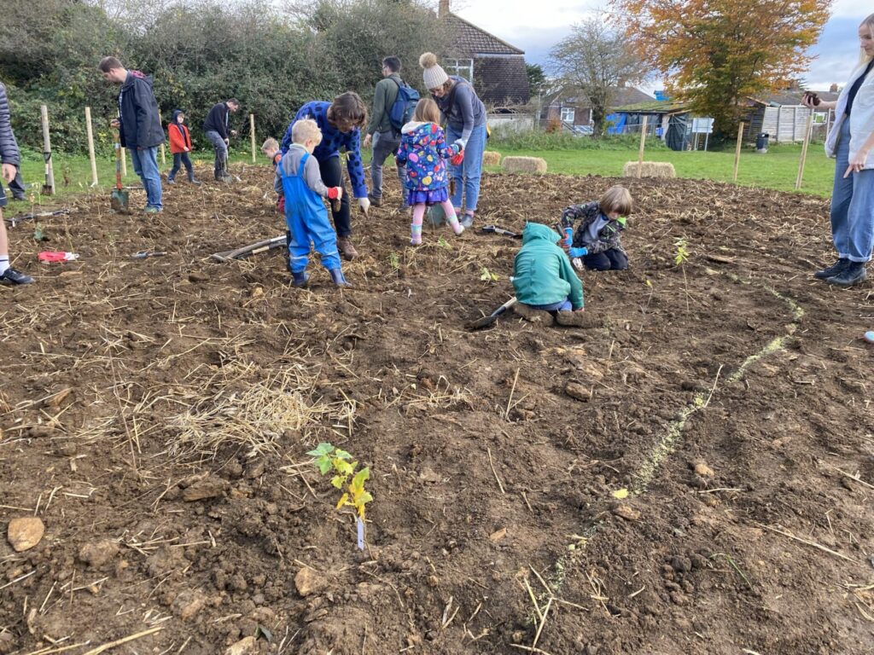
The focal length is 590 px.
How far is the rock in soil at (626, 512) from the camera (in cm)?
227.9
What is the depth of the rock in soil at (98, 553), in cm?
209.0
